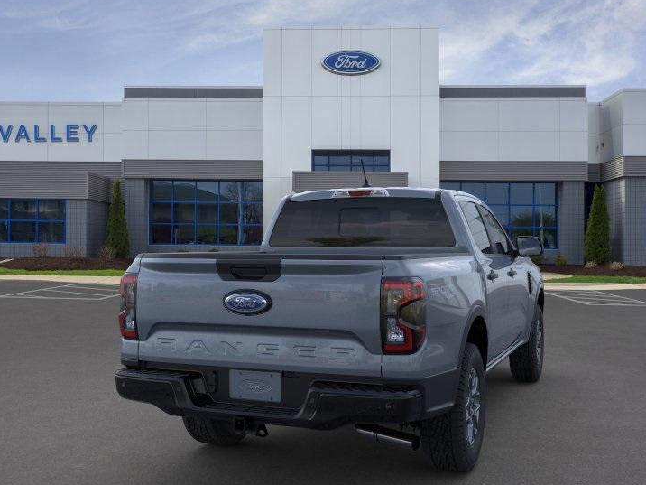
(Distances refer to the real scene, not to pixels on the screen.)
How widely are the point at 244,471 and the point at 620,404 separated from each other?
3.74 m

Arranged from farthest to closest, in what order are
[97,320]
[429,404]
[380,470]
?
1. [97,320]
2. [380,470]
3. [429,404]

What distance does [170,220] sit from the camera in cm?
3245

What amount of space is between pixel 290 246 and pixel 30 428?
2.57 m

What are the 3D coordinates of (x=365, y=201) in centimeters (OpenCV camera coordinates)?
(35, -33, 542)

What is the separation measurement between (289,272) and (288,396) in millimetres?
704

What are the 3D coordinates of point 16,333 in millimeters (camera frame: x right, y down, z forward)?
(-4831, 1438, 10513)

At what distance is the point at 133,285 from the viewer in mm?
4163

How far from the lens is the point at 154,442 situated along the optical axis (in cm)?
505

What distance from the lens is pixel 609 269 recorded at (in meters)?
26.9

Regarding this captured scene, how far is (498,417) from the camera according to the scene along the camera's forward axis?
5717 mm

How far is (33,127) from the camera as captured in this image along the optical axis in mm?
33183

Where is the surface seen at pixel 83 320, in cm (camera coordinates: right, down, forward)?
(-442, 143, 1229)

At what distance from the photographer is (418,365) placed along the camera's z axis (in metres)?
3.60

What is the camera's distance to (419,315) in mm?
3584

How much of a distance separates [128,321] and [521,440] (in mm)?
3055

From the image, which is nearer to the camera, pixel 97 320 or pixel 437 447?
pixel 437 447

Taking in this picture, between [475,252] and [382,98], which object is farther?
[382,98]

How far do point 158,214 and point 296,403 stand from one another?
98.2 ft

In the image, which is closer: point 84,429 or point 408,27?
point 84,429

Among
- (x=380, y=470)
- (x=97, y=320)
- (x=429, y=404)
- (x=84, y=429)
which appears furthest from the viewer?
(x=97, y=320)

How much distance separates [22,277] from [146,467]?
2102 cm

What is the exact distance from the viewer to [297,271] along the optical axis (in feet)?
12.3
